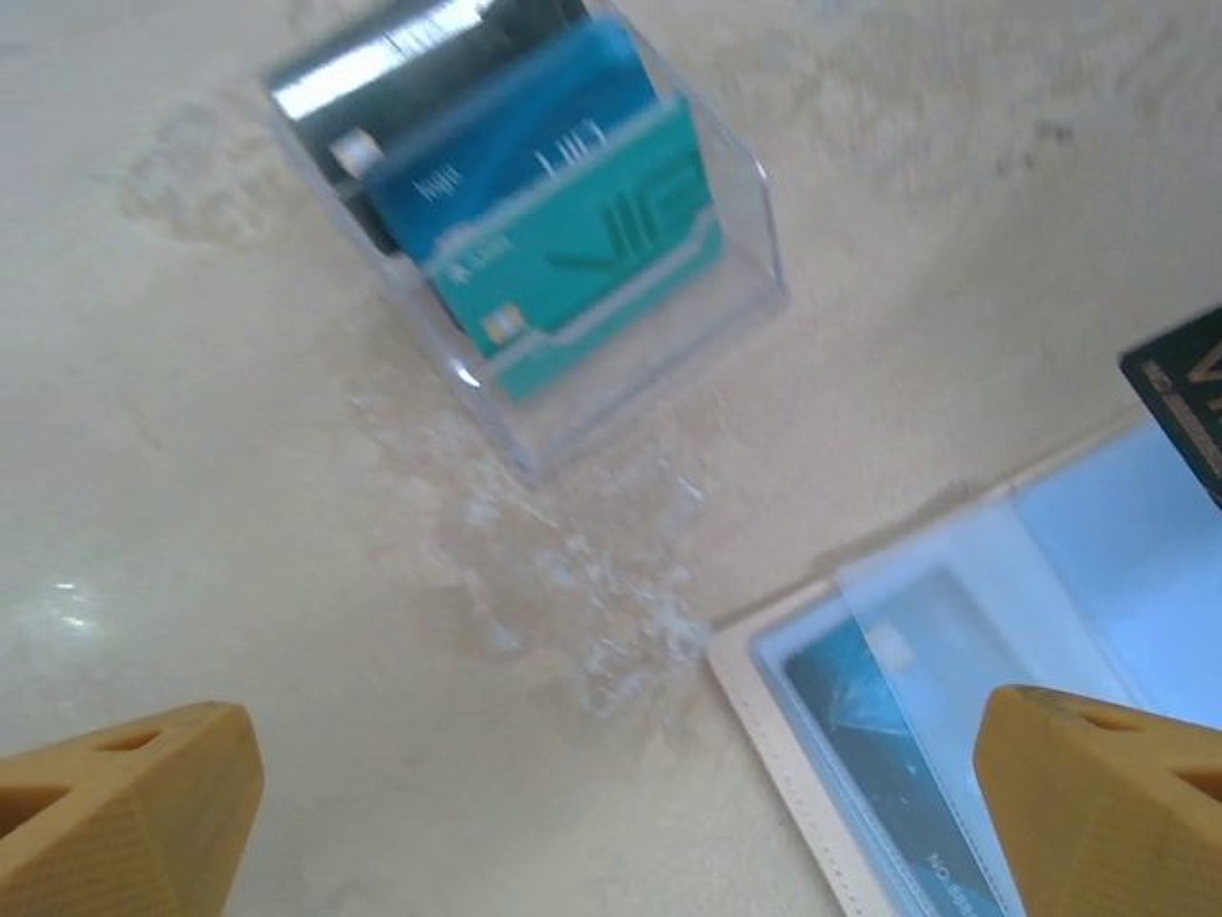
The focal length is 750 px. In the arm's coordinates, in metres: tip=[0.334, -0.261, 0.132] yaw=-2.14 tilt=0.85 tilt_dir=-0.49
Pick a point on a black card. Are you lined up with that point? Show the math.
Black card: pixel (1173, 371)
Going straight down, the gripper lands at: (643, 745)
Error right in the picture ≈ 0.104 m
Error up in the picture ≈ 0.065 m
Picture right, in the arm's axes = (cos(yaw), sin(yaw)) = (cos(-2.14), sin(-2.14)) = (-0.539, -0.842)
Picture up, in the arm's axes = (-sin(yaw), cos(yaw)) = (0.842, -0.539)
Move = error right × picture right + error up × picture up = 0.104 × (-0.539, -0.842) + 0.065 × (0.842, -0.539) = (-0.001, -0.123) m
New position = tip + move = (0.334, -0.261) + (-0.001, -0.123) = (0.333, -0.384) m
Distance to move = √((-0.001)² + (-0.123)²) = 0.123 m
Lined up (within 0.02 m)? 0.123 ≥ 0.02, so no
